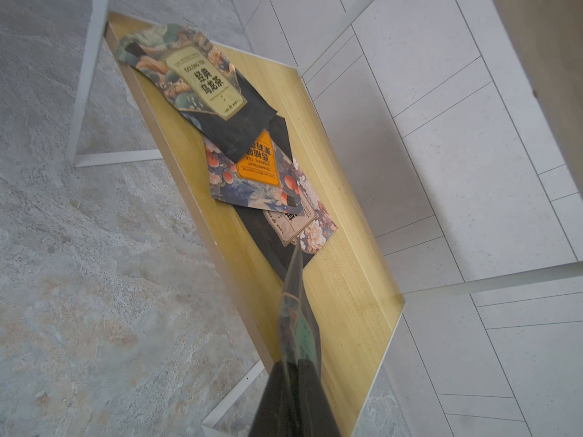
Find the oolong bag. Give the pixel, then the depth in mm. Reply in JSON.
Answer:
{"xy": [207, 81], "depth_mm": 178}

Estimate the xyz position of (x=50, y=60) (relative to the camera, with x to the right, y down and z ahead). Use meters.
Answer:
(-0.271, -0.166, 0.286)

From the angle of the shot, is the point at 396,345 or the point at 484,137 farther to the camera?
the point at 396,345

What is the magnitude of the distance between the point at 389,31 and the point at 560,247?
397 millimetres

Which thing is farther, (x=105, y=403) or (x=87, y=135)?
(x=87, y=135)

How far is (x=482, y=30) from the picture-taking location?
35.3 centimetres

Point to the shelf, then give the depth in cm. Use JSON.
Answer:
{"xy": [351, 273], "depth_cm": 22.8}

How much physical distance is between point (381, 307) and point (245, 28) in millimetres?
630

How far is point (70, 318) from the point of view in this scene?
0.691ft

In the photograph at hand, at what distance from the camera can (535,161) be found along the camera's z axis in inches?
13.30

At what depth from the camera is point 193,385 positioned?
25.2 cm

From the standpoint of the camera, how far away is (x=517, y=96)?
13.40 inches

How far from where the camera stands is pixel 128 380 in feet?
0.720

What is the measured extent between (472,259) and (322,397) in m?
0.440

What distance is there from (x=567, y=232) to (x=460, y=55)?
0.896 ft

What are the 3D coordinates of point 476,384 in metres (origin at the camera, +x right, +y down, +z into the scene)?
(0.325, 0.272, 0.415)

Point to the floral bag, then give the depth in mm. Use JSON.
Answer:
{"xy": [294, 223], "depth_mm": 192}

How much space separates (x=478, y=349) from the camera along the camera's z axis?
1.333 ft

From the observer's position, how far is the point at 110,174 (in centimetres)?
28.0

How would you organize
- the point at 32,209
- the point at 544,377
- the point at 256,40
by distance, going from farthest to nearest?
1. the point at 256,40
2. the point at 544,377
3. the point at 32,209

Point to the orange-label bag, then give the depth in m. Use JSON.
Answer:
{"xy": [258, 162], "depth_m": 0.184}

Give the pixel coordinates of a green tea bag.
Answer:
[299, 329]
